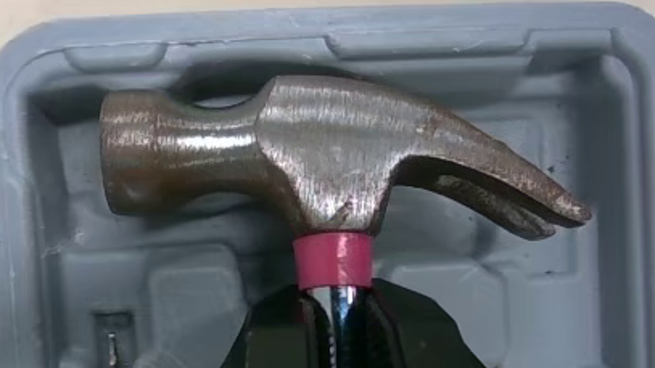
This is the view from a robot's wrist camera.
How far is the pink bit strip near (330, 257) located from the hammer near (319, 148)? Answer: 1.6 cm
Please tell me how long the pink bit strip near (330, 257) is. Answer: 1.1 cm
